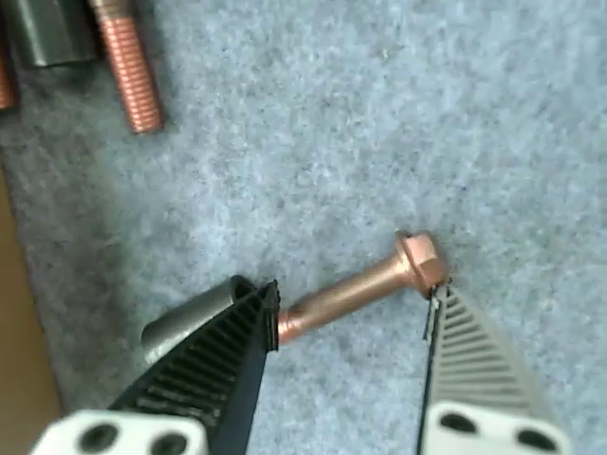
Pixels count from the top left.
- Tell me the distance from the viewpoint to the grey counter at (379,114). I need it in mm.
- 112 millimetres
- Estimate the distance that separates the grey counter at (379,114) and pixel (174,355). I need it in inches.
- 3.1 inches
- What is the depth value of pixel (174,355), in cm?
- 9.7 centimetres
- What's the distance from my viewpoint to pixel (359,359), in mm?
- 142 millimetres
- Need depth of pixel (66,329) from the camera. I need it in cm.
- 14.6 centimetres
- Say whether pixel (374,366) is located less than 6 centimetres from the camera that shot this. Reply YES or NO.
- NO
